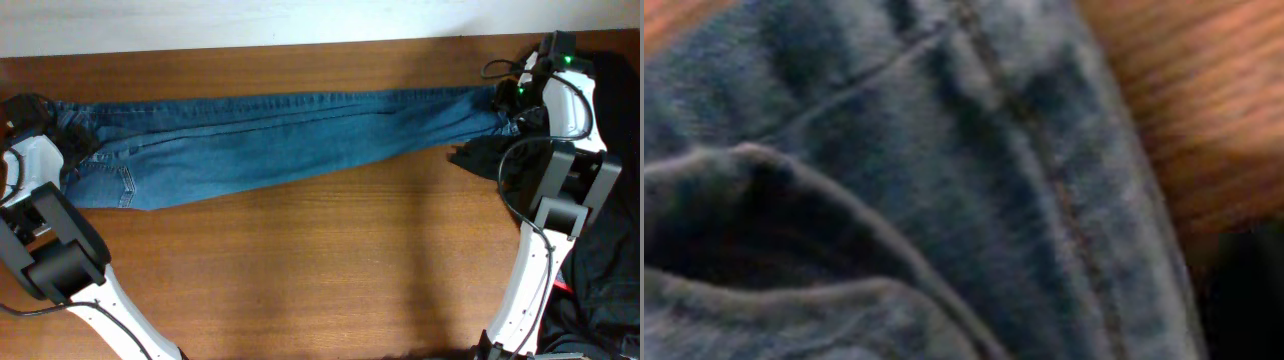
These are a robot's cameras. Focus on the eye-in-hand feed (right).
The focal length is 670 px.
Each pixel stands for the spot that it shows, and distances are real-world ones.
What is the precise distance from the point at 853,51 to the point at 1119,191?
0.141ft

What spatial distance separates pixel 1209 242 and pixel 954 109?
0.040m

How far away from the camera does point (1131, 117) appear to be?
90 millimetres

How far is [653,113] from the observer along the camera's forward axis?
0.112 metres

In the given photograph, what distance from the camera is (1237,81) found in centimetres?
8.5

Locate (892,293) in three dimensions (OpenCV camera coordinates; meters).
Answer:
(-0.010, 0.016, 0.097)

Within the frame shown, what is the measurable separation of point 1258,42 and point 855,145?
0.058 metres

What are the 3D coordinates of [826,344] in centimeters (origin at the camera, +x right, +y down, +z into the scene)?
(-1.9, 2.3, 9.5)

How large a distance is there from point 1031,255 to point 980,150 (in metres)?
0.016

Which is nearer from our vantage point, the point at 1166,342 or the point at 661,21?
the point at 1166,342

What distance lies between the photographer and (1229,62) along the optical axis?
3.37 inches

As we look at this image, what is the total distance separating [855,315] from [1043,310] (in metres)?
0.027

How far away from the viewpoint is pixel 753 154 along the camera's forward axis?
10.3 centimetres

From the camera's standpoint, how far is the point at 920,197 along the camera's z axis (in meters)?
0.099

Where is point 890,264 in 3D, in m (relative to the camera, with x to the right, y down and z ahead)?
(-0.011, 0.013, 0.099)

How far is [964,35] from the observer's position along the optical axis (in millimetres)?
95

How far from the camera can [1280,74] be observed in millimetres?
84

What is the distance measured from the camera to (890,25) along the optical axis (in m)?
0.098

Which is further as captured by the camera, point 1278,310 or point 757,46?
point 757,46
